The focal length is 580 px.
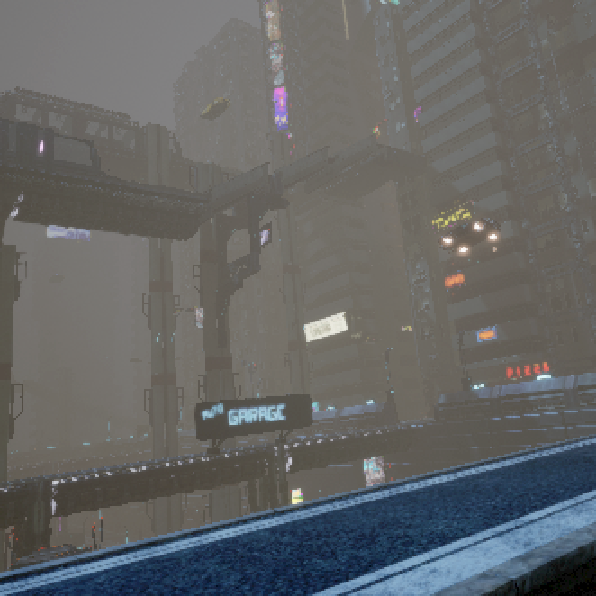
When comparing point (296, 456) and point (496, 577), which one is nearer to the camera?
point (496, 577)

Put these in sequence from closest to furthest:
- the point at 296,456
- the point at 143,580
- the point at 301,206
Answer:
the point at 143,580 → the point at 296,456 → the point at 301,206

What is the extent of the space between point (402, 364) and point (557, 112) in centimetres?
3678

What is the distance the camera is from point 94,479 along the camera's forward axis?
105ft

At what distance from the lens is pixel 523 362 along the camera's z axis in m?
51.7

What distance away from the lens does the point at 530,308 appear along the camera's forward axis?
162ft

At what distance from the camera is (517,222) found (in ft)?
166

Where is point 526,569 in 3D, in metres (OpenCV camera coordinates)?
(1.53, 1.79, 3.75)

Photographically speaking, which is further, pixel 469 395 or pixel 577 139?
pixel 577 139

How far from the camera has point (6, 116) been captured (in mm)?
55795

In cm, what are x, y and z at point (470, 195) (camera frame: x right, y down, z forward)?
(1713, -1010, 5416)

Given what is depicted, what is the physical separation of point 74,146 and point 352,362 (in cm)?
3907

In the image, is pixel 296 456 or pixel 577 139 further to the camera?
pixel 577 139

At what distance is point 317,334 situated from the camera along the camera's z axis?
76.1 meters

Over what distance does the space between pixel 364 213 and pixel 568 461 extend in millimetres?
68290

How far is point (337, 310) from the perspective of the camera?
7345 cm

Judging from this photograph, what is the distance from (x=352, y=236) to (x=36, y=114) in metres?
36.8

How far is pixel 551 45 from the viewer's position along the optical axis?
5011 cm

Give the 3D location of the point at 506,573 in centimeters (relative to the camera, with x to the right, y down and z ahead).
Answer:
(139, 180, 375)

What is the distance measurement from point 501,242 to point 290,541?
49371mm

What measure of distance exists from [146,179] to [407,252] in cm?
2936

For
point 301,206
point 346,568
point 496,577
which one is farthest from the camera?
point 301,206

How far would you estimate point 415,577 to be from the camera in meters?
4.08
